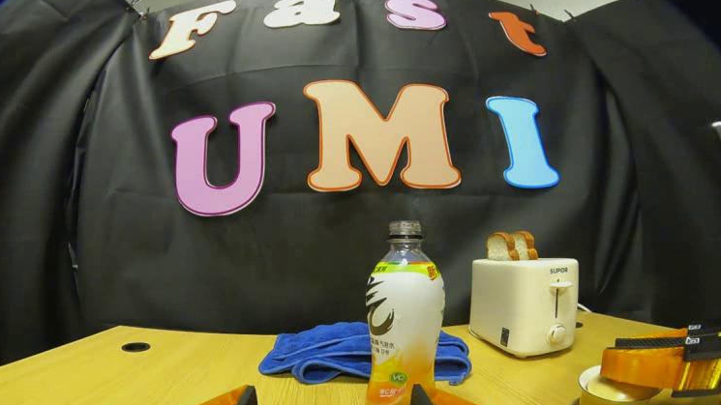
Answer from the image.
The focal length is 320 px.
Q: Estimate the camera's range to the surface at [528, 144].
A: Its depth is about 78.7 cm.
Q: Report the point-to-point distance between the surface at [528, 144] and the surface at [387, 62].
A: Close to 46.9 cm.
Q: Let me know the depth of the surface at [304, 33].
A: 81.5 cm or so.
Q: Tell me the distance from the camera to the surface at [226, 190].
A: About 69.0 cm from the camera.
